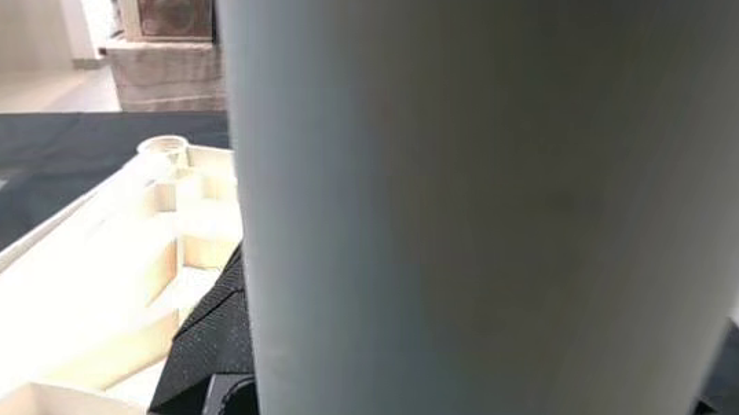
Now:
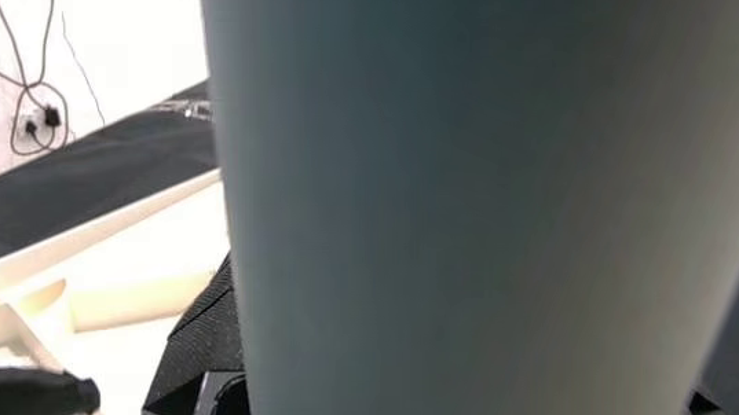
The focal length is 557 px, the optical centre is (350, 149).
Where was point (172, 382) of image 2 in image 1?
on the gripper
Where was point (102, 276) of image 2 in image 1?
out of view
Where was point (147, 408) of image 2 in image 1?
on the gripper
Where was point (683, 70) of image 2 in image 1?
out of view
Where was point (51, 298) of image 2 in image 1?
out of view
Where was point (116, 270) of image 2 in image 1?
out of view
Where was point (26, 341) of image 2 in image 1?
out of view
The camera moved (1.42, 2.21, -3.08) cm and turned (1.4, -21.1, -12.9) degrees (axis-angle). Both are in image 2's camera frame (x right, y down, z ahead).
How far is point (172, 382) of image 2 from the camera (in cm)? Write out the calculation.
In image 1: it moves with the camera, so can't triangulate
Depth ≈ 6.6 cm
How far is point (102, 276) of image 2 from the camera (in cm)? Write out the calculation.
In image 1: out of view, so can't triangulate
Depth ≈ 39.6 cm
